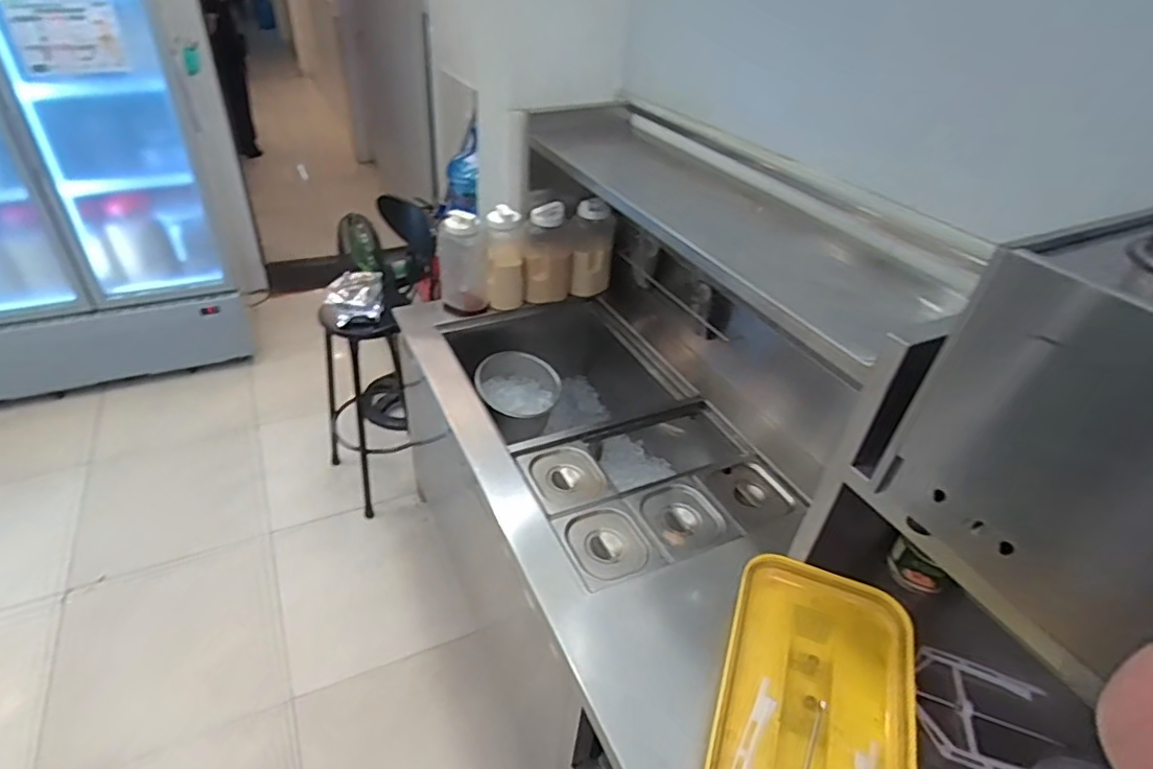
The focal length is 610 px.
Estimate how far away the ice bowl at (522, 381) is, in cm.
169.3
